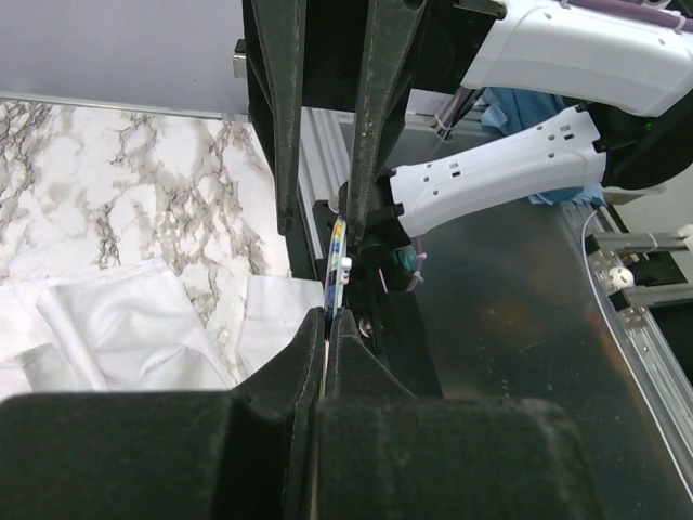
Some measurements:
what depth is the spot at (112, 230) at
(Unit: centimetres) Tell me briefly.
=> Estimated at 47.3 cm.
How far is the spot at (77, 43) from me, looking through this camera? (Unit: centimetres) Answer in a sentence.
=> It's about 51.2 cm away.
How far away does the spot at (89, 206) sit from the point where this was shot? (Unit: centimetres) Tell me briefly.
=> 47.7 cm or so.
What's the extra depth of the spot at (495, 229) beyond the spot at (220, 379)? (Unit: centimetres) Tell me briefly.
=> Around 28.2 cm, I think.
